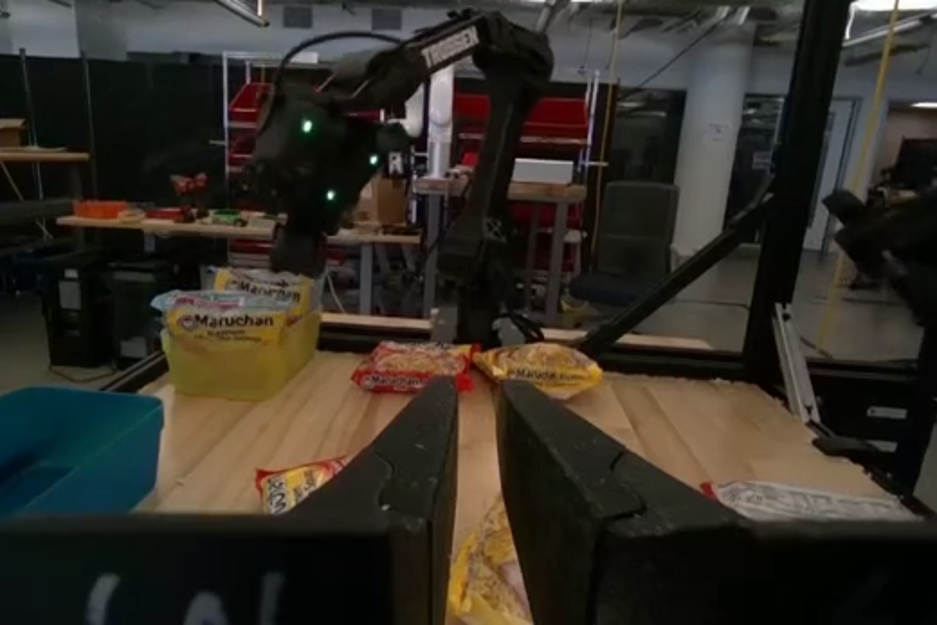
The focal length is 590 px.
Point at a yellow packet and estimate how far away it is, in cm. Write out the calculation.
Position in the image: (546, 364)
Endpoints: (489, 351), (598, 383)
Span in pixels = √((598 − 489)² + (383 − 351)²) = 114 px
Real span ≈ 12.7 cm
Distance from the camera = focal length × real span ÷ span in pixels = 590 × 12.7 ÷ 114 = 65.7 cm
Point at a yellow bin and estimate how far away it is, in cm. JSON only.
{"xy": [242, 370], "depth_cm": 60.6}
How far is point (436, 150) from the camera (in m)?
2.68
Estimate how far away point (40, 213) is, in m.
3.48
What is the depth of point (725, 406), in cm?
67.8
